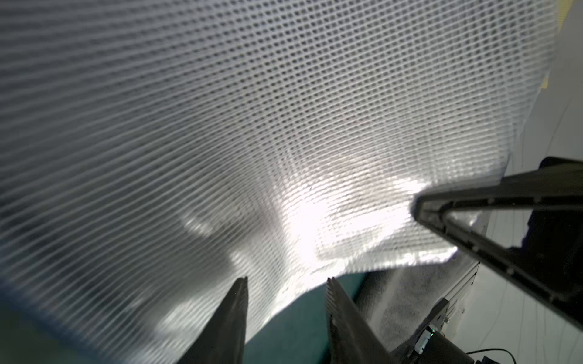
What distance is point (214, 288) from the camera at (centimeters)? 9.8
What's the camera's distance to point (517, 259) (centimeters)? 10.3
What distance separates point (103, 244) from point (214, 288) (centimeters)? 4.9
